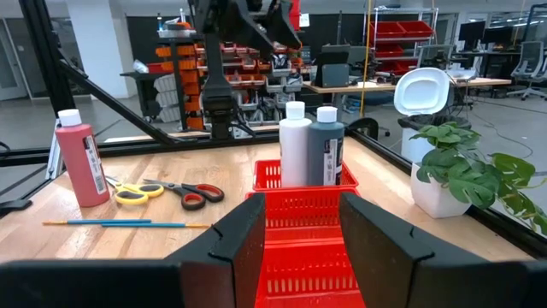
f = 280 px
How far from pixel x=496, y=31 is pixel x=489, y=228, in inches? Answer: Around 229.3 inches, point to point.
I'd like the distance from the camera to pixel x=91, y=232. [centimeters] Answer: 40.4 centimeters, roughly.
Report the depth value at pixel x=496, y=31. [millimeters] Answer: Looks like 4568 millimeters.
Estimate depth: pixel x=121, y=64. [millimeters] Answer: 4046 millimeters or so.
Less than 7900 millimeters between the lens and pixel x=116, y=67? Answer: yes
